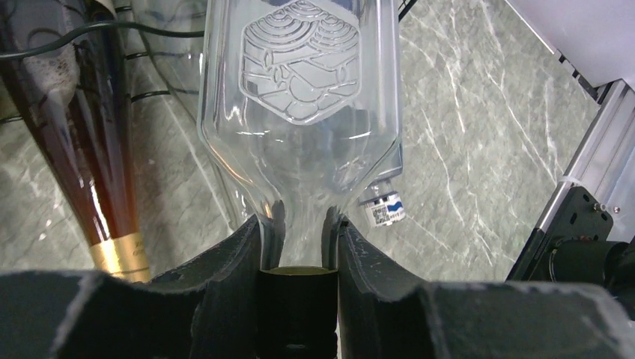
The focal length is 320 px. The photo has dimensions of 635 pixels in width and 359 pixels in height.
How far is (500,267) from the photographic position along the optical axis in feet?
1.157

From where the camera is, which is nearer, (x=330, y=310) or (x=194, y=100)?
(x=330, y=310)

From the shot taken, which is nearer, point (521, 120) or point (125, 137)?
point (125, 137)

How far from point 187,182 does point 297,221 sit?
0.600 feet

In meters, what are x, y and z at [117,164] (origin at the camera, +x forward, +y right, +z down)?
(0.211, -0.131, -0.011)

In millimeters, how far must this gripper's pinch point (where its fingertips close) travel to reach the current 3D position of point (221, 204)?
151

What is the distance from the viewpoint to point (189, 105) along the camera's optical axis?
27.9cm

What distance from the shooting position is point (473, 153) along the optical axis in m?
0.364

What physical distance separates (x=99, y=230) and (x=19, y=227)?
9.4 centimetres

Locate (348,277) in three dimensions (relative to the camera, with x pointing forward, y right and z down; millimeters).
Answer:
(91, 9, 27)

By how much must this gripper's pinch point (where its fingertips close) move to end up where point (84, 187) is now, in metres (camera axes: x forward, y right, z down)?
(0.050, -0.138, -0.014)

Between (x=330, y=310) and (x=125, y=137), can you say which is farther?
(x=125, y=137)

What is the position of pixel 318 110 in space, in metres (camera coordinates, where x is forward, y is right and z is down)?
(0.113, 0.001, -0.025)

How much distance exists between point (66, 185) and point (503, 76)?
0.451 m

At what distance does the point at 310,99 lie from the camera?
0.369ft

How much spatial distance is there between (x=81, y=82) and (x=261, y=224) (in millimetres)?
163

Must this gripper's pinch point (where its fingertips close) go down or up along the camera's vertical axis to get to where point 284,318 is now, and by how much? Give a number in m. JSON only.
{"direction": "down", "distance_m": 0.027}

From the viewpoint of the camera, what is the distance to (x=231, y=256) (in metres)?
0.091

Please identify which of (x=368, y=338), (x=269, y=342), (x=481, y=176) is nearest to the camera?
(x=368, y=338)

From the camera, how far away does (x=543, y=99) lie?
40.7 cm

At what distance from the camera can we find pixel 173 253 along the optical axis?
26.4 cm

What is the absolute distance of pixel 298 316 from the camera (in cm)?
10.5

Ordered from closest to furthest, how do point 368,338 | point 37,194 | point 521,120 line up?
point 368,338, point 37,194, point 521,120

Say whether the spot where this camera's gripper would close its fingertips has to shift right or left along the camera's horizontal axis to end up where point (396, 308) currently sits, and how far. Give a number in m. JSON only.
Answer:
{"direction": "right", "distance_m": 0.017}

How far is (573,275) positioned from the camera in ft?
1.084

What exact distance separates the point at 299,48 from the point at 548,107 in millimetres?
424
